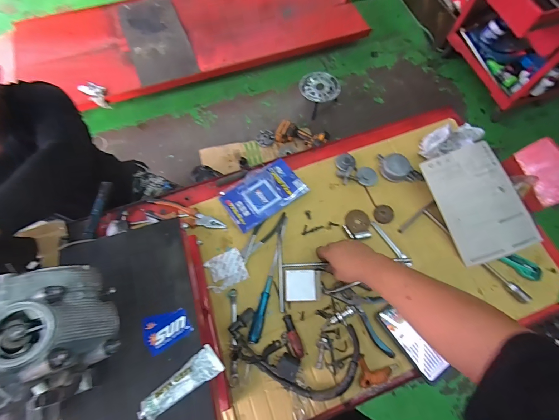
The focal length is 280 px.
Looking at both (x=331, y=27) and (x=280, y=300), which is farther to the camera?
(x=331, y=27)

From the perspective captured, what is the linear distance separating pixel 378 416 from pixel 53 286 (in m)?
1.295

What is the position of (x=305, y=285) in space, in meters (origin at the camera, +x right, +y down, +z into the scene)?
(0.058, 0.168, 0.629)

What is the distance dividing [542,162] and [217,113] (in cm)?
147.7

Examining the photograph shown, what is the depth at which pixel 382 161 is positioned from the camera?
755 millimetres

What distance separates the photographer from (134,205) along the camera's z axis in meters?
0.729

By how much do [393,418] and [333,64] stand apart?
192.4 cm

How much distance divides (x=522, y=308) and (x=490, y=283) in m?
0.079

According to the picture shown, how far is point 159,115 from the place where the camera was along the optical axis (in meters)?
1.654

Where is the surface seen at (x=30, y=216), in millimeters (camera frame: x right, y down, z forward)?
(-475, 13, 541)

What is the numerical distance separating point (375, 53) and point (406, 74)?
10.13 inches

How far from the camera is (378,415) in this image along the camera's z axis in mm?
1138

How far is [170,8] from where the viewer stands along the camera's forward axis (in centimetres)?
174.7

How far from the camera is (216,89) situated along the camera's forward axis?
170.3 centimetres

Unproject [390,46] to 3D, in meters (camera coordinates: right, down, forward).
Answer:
(0.747, -1.104, 1.911)

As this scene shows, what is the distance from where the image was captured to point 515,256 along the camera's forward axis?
26.12 inches

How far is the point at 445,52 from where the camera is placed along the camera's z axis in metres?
1.743

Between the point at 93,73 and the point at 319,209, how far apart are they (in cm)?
157.1

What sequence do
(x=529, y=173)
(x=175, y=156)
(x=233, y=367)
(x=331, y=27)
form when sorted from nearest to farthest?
(x=233, y=367) < (x=529, y=173) < (x=175, y=156) < (x=331, y=27)

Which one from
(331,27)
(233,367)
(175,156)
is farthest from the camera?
(331,27)

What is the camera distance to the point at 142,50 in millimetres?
1623

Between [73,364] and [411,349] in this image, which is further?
[411,349]

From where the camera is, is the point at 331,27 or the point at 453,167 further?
the point at 331,27
